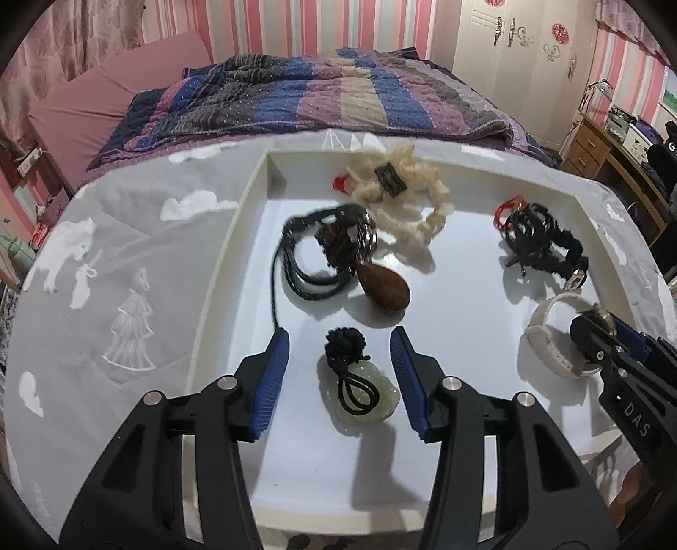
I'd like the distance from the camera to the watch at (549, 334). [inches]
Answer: Roughly 5 in
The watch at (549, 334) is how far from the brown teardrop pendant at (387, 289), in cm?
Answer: Roughly 11 cm
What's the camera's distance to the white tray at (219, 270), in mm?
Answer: Roughly 129 mm
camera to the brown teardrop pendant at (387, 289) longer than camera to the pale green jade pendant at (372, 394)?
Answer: Yes
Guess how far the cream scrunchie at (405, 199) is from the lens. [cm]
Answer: Roughly 19 cm
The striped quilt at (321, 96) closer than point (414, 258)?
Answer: No
